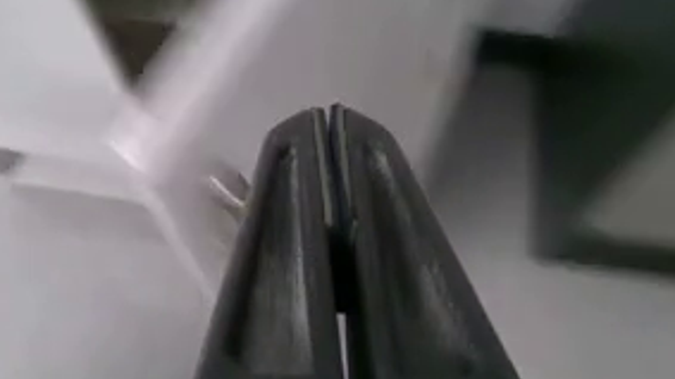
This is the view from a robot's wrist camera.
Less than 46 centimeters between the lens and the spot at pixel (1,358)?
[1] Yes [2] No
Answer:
2
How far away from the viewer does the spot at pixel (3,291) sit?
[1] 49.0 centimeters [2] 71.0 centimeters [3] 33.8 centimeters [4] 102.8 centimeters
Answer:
4
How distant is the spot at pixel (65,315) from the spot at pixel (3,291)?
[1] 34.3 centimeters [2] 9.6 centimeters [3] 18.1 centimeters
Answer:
2
